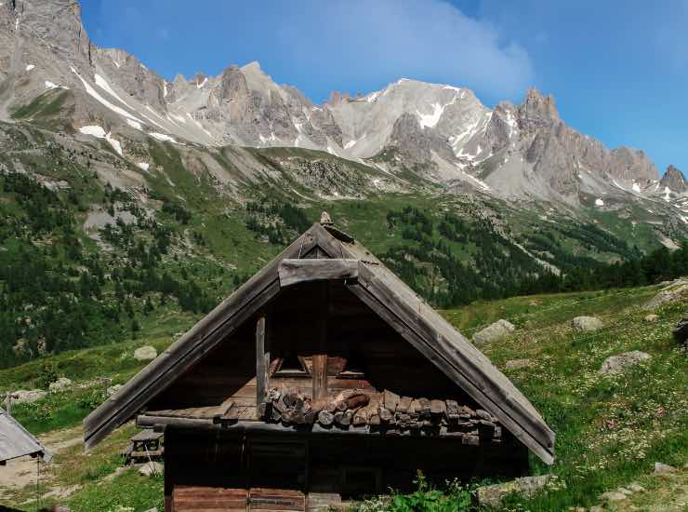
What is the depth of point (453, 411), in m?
7.79
